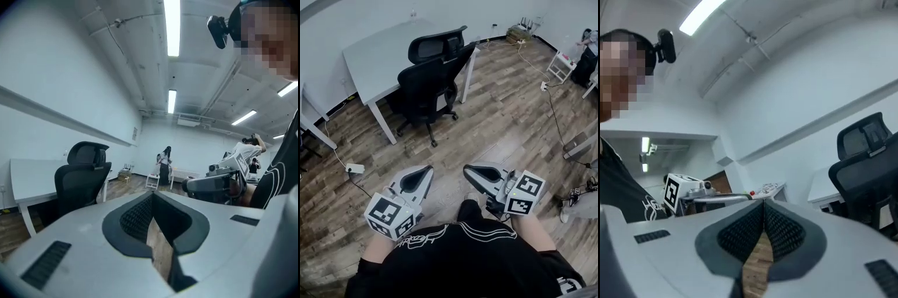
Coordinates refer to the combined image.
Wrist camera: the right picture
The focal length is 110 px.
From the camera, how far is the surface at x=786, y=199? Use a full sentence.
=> Relative to the camera, the surface at x=786, y=199 sits at a depth of 174 centimeters.
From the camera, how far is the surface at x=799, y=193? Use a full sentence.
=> Relative to the camera, the surface at x=799, y=193 sits at a depth of 161 centimeters.
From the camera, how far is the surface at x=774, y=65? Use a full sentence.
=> Relative to the camera, the surface at x=774, y=65 sits at a depth of 160 centimeters.
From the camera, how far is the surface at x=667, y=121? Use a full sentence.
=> Relative to the camera, the surface at x=667, y=121 sits at a depth of 156 centimeters.
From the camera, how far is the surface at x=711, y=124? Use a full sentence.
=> Relative to the camera, the surface at x=711, y=124 sits at a depth of 225 centimeters.
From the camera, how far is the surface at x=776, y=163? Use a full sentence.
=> Relative to the camera, the surface at x=776, y=163 sits at a depth of 182 centimeters.
